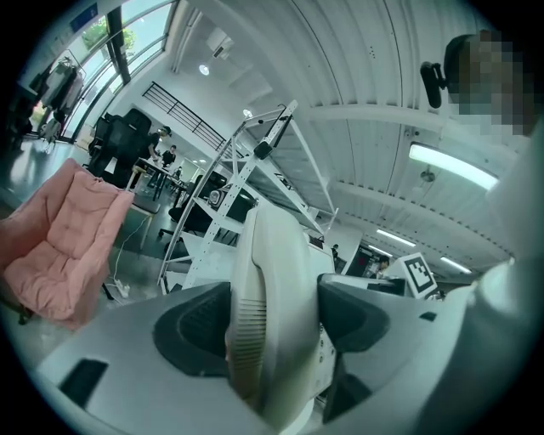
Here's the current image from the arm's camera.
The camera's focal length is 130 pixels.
**The surface at x=311, y=186 is how far from the camera in cm?**
168

**The surface at x=342, y=242 is how far from the camera in cm?**
509

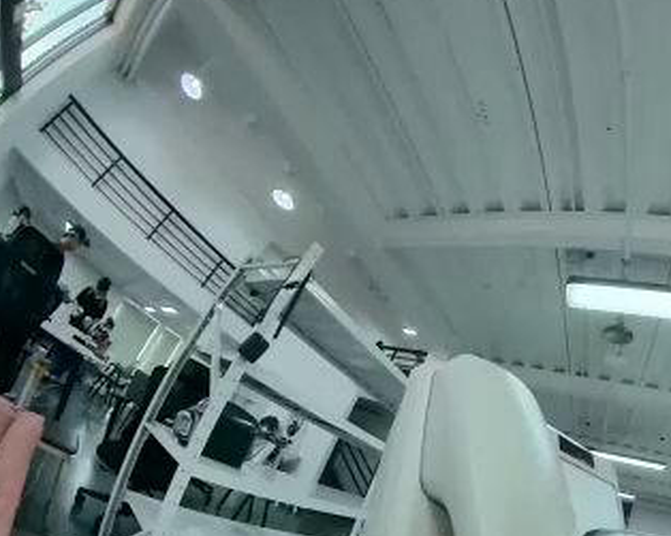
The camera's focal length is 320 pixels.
**The surface at x=189, y=293 is how far from the camera in cm?**
734

**The surface at x=195, y=246 is how far from the camera in cm?**
754

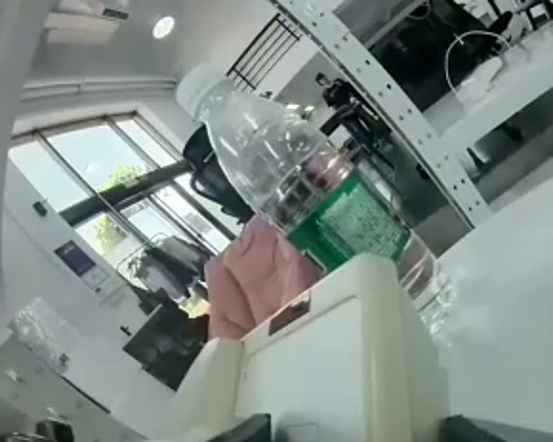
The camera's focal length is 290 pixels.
**The surface at x=178, y=216 is how far from the camera in cm?**
568

**The surface at x=130, y=157 is how far from the camera in cm?**
585

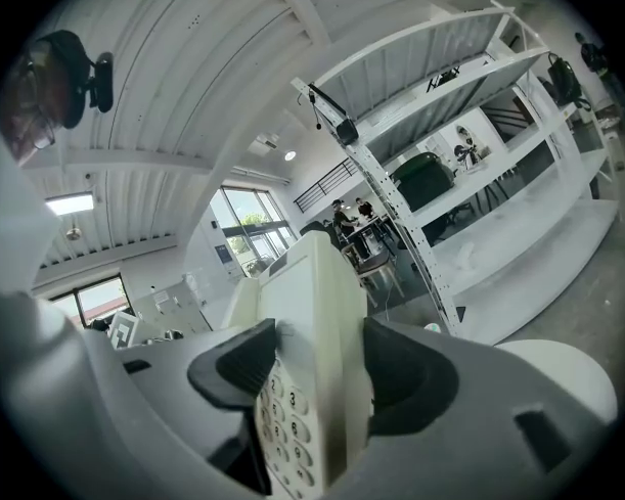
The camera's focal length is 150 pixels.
**The surface at x=186, y=148 is how far from the camera in cm?**
132

**The surface at x=213, y=179 is how far from the camera in cm?**
176

